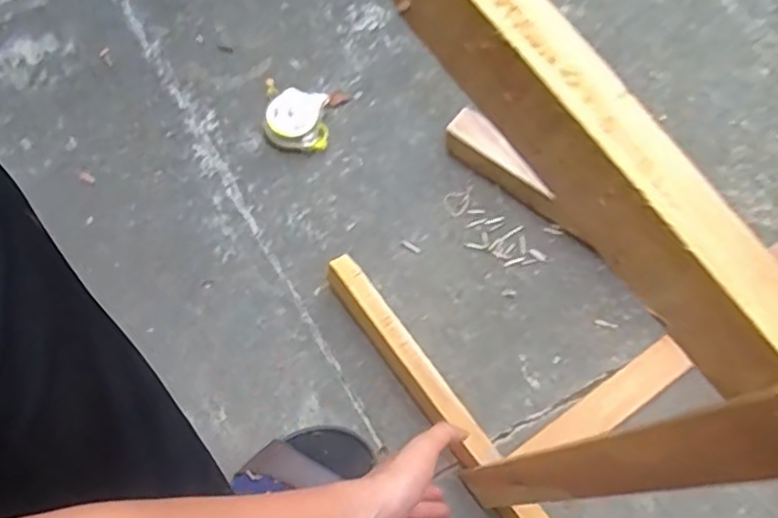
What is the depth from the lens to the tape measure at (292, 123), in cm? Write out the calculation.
Edges: (263, 124), (325, 124)
Physical size across the view ≈ 7.3 cm
Size in the image = 325 − 263 = 62 px
Focal length ≈ 670 px
Depth = focal length × physical size ÷ size in the image = 670 × 7.3 ÷ 62 = 78.9 cm
